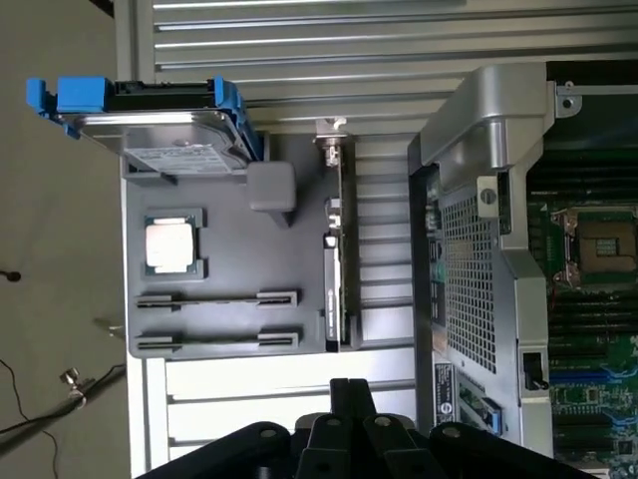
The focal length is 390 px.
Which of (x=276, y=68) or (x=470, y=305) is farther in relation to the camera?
(x=276, y=68)

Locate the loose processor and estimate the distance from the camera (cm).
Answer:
(175,244), 35.4 cm

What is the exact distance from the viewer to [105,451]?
1217 millimetres

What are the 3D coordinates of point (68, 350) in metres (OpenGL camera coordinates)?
(-0.786, -0.335, -1.221)

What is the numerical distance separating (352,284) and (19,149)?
1.38 metres

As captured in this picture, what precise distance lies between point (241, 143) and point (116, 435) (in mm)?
1290

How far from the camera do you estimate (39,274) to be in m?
1.24

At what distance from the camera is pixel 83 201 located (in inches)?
49.21

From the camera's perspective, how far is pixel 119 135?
9.66 inches

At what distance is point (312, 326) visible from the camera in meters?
0.36

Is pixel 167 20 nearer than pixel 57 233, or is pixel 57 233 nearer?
pixel 167 20

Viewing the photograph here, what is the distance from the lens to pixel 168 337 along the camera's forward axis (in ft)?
1.12

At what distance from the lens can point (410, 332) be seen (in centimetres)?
37.5

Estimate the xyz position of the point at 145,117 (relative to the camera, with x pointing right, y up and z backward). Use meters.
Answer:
(-0.101, 0.074, -0.228)

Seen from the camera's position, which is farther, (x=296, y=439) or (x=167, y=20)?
(x=167, y=20)

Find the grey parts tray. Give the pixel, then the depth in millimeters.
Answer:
(229, 230), 370 millimeters

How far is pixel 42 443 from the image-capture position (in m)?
1.22

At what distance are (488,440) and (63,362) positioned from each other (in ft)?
4.72

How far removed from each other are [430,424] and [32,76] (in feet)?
5.12
